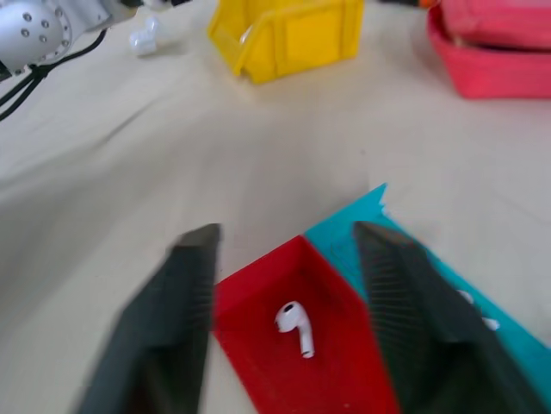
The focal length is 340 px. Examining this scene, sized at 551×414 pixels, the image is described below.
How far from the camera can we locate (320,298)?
20.2 cm

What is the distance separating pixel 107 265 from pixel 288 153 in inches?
6.78

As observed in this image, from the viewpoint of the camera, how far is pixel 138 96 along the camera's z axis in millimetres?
384

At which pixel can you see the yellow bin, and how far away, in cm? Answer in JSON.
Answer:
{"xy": [289, 35], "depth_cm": 36.3}

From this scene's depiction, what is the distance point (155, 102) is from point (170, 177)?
0.122 metres

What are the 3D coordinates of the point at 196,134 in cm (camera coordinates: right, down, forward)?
(-7.2, -7.0, 33.5)

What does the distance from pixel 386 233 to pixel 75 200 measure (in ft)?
0.932

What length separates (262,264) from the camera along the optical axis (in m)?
0.196

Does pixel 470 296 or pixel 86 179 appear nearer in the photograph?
pixel 470 296

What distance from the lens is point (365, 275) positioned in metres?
0.094

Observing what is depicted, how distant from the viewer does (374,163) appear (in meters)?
0.285

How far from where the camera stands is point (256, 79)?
0.381 meters

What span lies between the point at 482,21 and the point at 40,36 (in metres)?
0.364

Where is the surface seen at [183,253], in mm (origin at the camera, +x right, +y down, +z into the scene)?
(-20, 11, 79)

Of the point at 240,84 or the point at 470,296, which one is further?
the point at 240,84

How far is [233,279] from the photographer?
19.0cm

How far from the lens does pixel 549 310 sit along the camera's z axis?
186 millimetres

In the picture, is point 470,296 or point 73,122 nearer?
point 470,296
